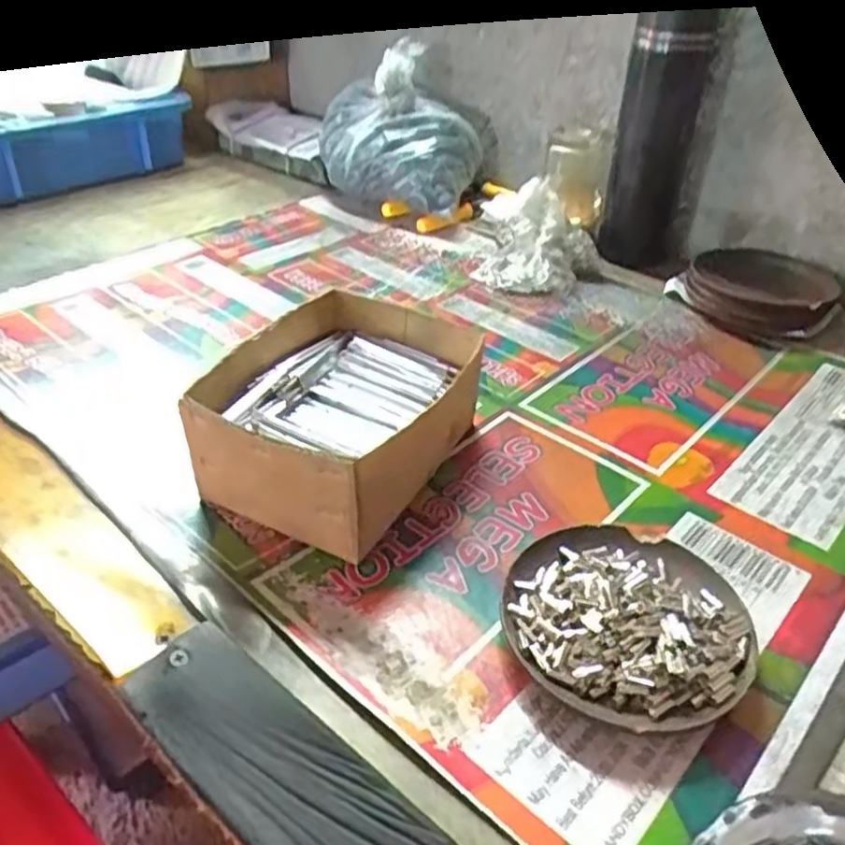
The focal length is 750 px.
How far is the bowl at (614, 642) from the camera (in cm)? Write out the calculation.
Opposite edges: (503, 629), (755, 629)
Real size ≈ 12.1 cm
Size in pixels = 755 − 503 = 252 px
Depth = focal length × real size ÷ size in pixels = 750 × 12.1 ÷ 252 = 36.0 cm
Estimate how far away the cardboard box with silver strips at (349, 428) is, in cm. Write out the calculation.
Opposite edges: (196, 380), (431, 479)
Real size ≈ 15.0 cm
Size in pixels = √((431 − 196)² + (479 − 380)²) = 255 px
Depth = focal length × real size ÷ size in pixels = 750 × 15.0 ÷ 255 = 44.1 cm
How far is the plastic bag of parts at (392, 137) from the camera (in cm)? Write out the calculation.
Opposite edges: (409, 39), (411, 211)
Real size ≈ 17.8 cm
Size in pixels = √((411 − 409)² + (211 − 39)²) = 172 px
Depth = focal length × real size ÷ size in pixels = 750 × 17.8 ÷ 172 = 77.6 cm
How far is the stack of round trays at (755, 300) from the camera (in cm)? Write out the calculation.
Opposite edges: (671, 278), (831, 319)
Real size ≈ 14.0 cm
Size in pixels = √((831 − 671)² + (319 − 278)²) = 165 px
Depth = focal length × real size ÷ size in pixels = 750 × 14.0 ÷ 165 = 63.6 cm
